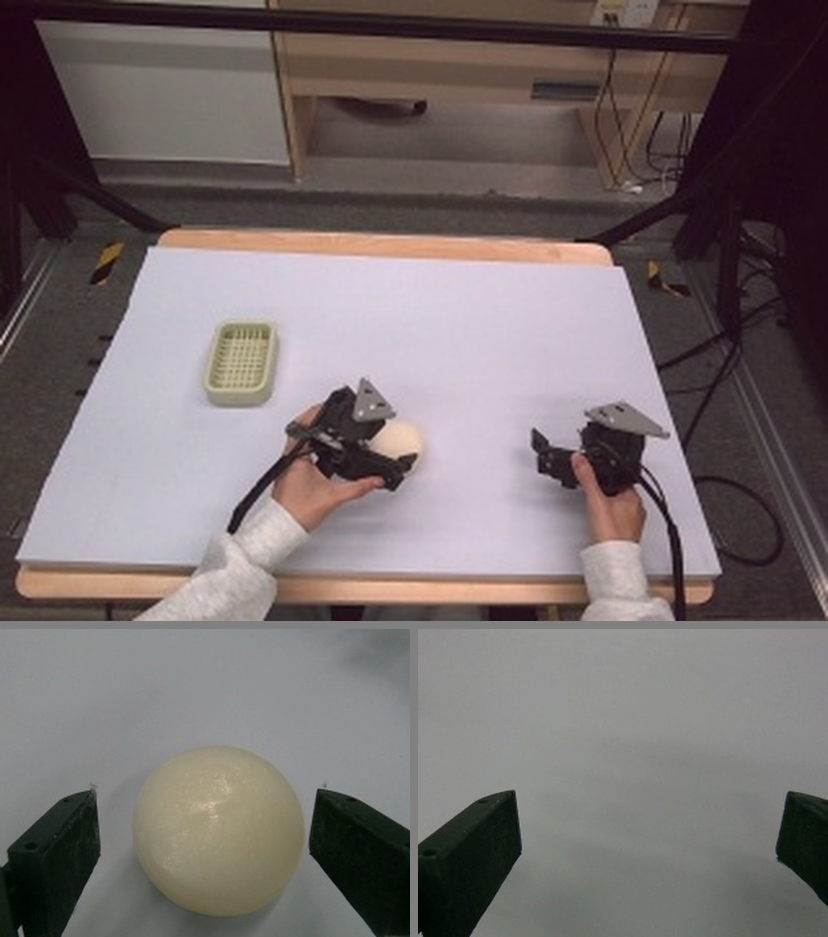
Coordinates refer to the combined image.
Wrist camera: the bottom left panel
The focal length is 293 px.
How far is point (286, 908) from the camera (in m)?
0.126
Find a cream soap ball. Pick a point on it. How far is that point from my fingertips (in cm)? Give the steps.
Where the fingertips would meet: at (199, 810), depth ≈ 11.4 cm
Cream soap ball: at (218, 830), depth ≈ 10.4 cm
Ahead = object depth - fingertip depth = 10.4 - 11.4 = -1.0 cm
Right of the fingertips ≈ 0.6 cm
Down from the fingertips ≈ 0.7 cm
Total distance = √(ahead² + right² + down²) = √((-1.0)² + 0.6² + 0.7²) = 1.4 cm
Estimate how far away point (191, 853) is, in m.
0.101
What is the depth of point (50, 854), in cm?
6.7
